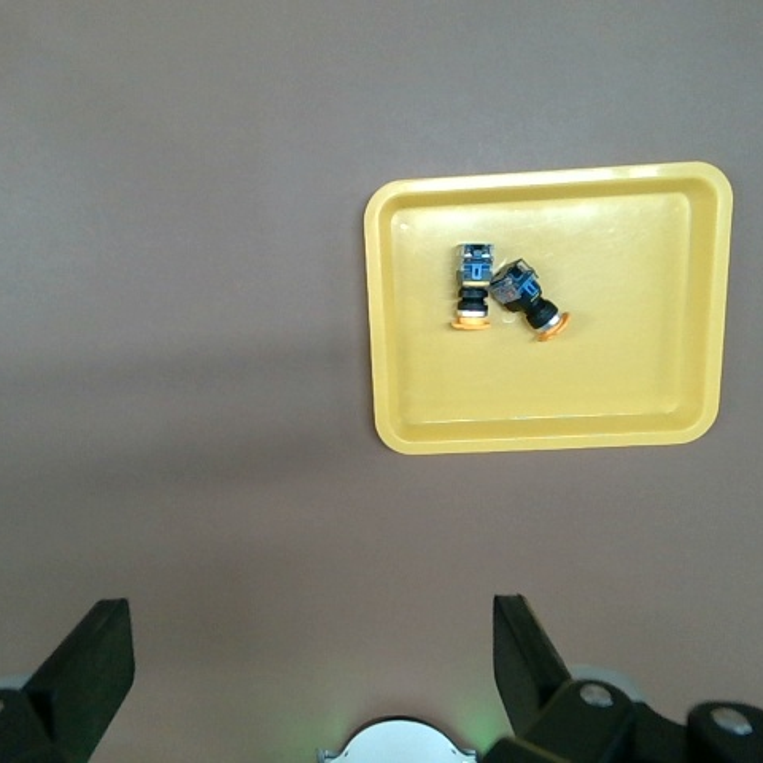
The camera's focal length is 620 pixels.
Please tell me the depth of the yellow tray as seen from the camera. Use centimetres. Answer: ~61.7 cm
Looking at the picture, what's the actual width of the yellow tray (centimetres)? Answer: ~33.6 cm
